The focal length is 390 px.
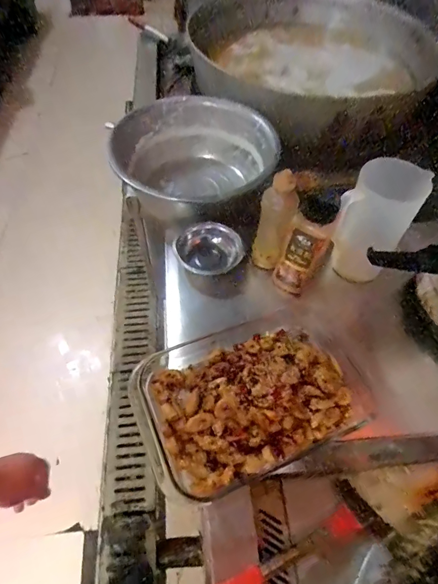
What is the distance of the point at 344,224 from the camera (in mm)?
789

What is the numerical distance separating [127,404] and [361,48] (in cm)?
133.5

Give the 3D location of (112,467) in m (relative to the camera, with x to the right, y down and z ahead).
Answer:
(-0.349, 0.574, 1.267)

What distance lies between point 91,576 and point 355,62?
5.505ft

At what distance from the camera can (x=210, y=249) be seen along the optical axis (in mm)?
831

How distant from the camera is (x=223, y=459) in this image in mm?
587

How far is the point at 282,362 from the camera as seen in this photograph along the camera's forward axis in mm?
650

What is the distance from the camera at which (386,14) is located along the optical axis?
107.3 cm

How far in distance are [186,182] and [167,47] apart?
1.446 feet

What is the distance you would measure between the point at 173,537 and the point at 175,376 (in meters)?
0.81

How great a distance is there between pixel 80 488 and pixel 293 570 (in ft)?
2.90

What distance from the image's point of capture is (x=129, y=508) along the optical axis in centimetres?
122.0

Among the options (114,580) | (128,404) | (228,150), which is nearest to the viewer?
(228,150)

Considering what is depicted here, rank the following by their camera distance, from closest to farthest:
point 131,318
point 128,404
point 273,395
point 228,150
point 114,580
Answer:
1. point 273,395
2. point 228,150
3. point 114,580
4. point 128,404
5. point 131,318

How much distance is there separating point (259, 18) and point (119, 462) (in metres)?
1.39

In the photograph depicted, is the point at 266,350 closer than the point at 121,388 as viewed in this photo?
Yes

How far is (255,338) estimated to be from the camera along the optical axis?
70.6 centimetres

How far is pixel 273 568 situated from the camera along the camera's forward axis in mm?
530

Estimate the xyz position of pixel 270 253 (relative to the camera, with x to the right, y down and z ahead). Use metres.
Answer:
(0.105, -0.078, 0.794)

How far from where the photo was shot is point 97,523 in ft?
3.89

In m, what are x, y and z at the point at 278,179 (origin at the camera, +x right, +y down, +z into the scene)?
(0.103, -0.193, 0.668)

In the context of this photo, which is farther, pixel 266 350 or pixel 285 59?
pixel 285 59

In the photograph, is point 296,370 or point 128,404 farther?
point 128,404
